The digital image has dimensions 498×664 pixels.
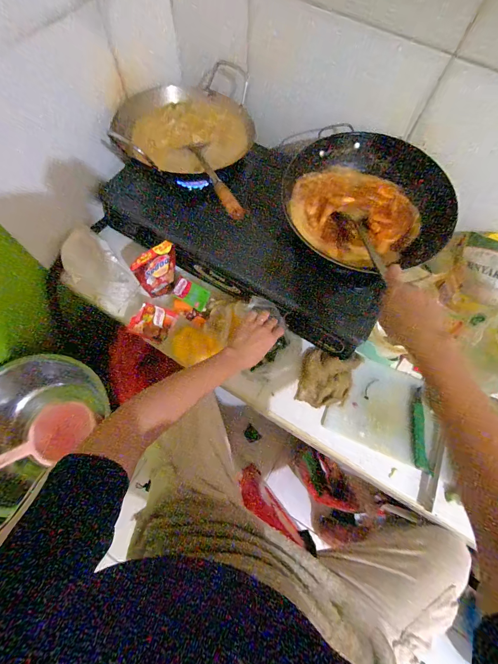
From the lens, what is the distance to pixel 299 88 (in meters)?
0.702

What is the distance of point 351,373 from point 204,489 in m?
0.386

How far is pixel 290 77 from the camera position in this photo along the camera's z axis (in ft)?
2.271

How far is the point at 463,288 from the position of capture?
0.677m

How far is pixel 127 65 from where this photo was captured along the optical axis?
67.5 centimetres

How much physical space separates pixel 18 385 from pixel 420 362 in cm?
103.9

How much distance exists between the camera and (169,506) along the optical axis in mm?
528

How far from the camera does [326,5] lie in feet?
1.955

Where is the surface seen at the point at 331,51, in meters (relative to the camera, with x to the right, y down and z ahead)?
(0.177, -0.604, 0.640)

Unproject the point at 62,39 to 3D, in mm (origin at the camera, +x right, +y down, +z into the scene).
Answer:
(-347, -546, 554)

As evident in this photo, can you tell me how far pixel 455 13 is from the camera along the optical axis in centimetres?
53.0

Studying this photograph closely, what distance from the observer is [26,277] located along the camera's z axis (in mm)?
700

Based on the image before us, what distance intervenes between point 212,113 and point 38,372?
0.796m

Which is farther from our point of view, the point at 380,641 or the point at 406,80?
the point at 406,80

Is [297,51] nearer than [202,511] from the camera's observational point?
No

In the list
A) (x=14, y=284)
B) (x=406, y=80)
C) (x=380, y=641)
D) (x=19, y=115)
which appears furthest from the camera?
(x=14, y=284)

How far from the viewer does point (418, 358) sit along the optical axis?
29.33 inches

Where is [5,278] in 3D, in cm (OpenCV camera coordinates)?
(-54.6, -11.9, 66.5)

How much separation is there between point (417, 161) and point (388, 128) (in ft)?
0.455

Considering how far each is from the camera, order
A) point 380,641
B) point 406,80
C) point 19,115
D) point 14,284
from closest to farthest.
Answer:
point 380,641 → point 19,115 → point 406,80 → point 14,284

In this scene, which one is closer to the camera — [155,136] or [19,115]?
[19,115]

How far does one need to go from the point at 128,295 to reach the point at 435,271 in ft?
2.440

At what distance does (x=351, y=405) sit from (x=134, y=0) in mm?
972
